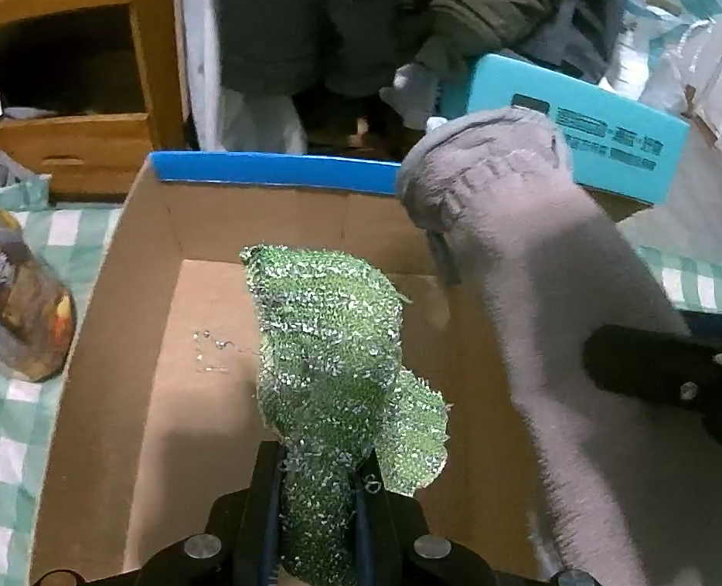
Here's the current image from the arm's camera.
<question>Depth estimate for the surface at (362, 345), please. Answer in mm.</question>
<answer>111 millimetres</answer>
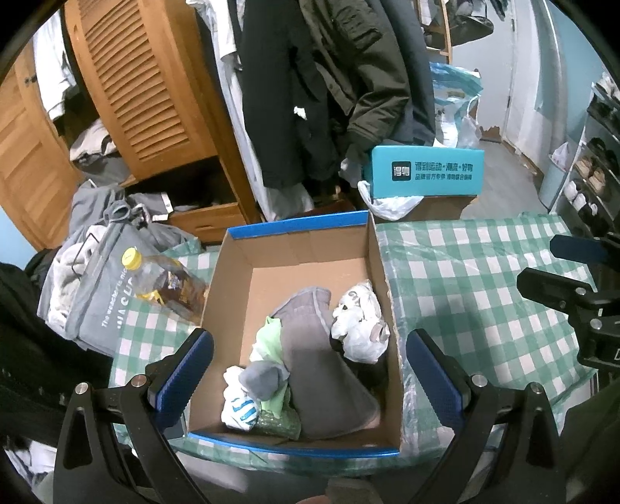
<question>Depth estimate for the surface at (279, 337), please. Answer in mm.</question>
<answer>307 millimetres</answer>
